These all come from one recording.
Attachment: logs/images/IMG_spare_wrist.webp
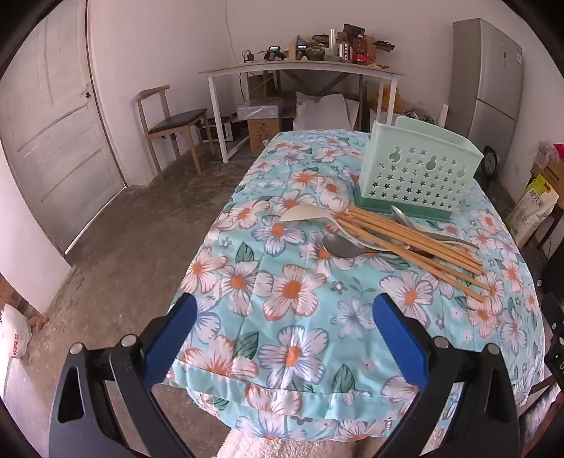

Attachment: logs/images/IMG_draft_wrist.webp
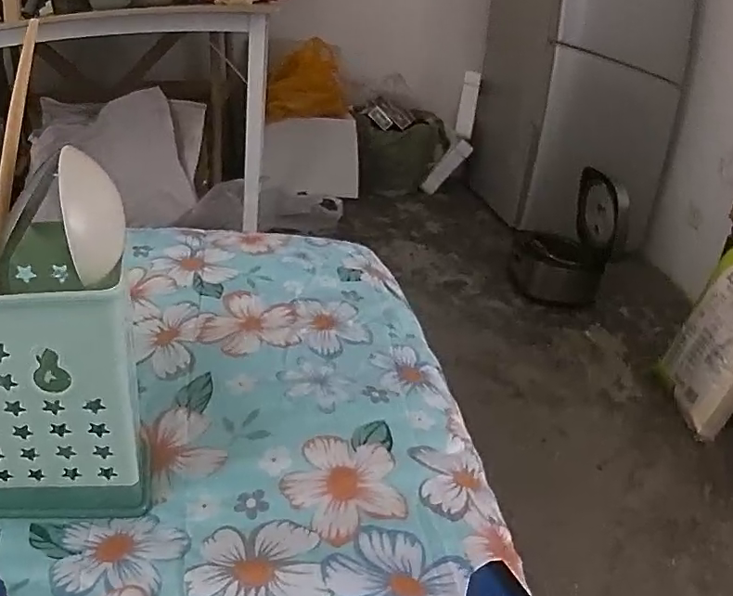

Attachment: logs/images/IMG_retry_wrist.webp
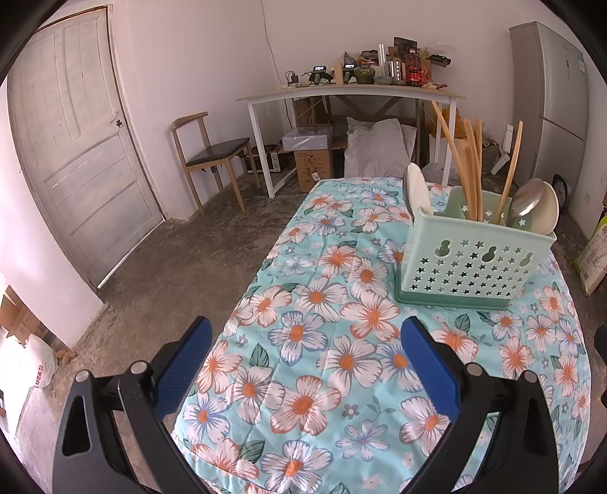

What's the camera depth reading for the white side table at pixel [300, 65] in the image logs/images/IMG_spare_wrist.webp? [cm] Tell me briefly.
Its depth is about 89.4 cm.

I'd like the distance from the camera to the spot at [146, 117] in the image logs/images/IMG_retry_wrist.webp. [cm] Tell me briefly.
103.0 cm.

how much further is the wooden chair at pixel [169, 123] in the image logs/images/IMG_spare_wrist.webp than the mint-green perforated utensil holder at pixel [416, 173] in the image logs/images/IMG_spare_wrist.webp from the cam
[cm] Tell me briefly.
The gap is 93.3 cm.

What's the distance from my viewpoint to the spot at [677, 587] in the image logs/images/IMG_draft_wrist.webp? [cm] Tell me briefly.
I'd estimate 83.3 cm.

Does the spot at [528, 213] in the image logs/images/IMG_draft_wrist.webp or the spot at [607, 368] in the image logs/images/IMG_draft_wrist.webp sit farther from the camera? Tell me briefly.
the spot at [528, 213] in the image logs/images/IMG_draft_wrist.webp

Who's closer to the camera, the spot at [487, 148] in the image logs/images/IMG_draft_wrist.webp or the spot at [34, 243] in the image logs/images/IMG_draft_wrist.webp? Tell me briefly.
The spot at [34, 243] in the image logs/images/IMG_draft_wrist.webp is in front.

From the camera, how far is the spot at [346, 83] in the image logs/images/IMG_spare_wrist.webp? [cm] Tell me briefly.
Its depth is about 163.2 cm.

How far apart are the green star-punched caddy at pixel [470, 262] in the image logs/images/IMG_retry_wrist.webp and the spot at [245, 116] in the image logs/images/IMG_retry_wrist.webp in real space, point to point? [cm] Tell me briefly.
I get 215.9 cm.

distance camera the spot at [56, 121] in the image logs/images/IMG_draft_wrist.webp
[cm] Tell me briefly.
Maybe 141.7 cm.

